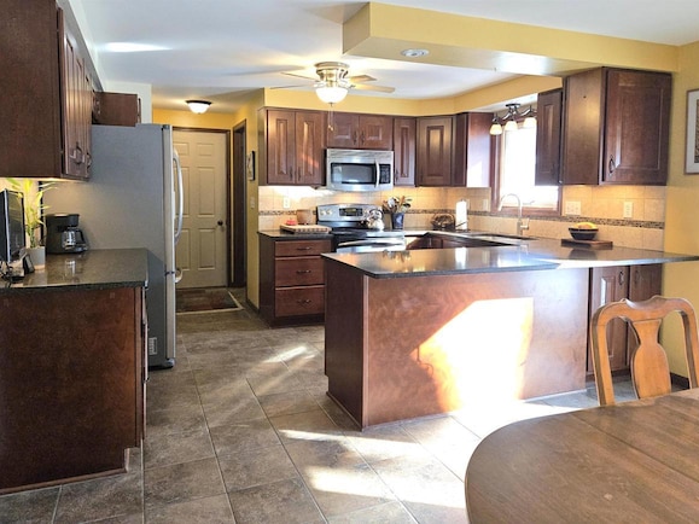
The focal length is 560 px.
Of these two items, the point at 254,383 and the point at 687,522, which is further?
the point at 254,383

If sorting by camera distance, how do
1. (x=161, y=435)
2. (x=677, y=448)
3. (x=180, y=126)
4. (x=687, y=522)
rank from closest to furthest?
1. (x=687, y=522)
2. (x=677, y=448)
3. (x=161, y=435)
4. (x=180, y=126)

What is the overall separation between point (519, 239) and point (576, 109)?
53.5 inches

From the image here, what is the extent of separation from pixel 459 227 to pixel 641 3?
339 cm

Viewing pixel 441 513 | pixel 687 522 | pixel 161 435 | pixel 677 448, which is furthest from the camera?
pixel 161 435

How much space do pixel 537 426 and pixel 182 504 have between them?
5.19 feet

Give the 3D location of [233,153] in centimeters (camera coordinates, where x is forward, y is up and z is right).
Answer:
(721, 139, -149)

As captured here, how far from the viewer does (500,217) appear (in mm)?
5692

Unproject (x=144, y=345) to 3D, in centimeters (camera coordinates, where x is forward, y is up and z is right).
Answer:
(275, -41, -101)

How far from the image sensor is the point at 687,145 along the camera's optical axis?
11.9 feet

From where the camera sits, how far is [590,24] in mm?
3314

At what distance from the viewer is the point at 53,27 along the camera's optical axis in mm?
2265

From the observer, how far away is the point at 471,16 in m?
3.15

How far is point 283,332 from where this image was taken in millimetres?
5118

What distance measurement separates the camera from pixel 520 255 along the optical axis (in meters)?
3.57

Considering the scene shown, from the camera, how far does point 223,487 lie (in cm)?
239

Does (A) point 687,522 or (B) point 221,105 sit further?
(B) point 221,105

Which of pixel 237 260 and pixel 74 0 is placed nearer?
pixel 74 0

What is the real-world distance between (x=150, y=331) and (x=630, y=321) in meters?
3.26

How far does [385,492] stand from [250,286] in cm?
412

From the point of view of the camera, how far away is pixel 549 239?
4818 millimetres

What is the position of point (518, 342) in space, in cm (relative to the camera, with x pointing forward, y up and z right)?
(332, -47, 99)

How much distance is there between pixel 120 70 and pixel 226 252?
3.16 metres
